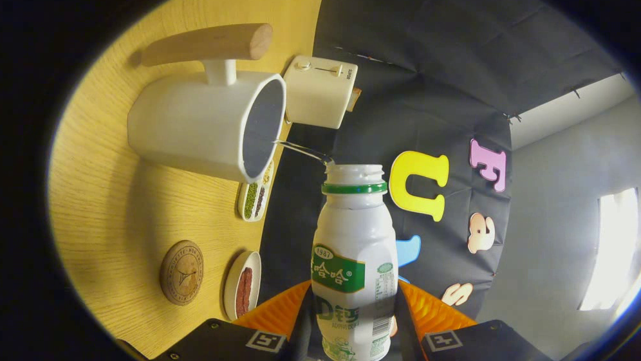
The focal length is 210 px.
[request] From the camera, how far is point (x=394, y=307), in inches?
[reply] It's roughly 4.1 in from the lens.
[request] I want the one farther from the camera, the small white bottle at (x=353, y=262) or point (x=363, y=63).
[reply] Point (x=363, y=63) is the more distant one.
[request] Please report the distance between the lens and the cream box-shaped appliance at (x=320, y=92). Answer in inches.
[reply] About 16.7 in.
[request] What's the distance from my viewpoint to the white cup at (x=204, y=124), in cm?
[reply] 8.7 cm or so.
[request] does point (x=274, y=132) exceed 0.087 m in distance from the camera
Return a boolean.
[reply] true
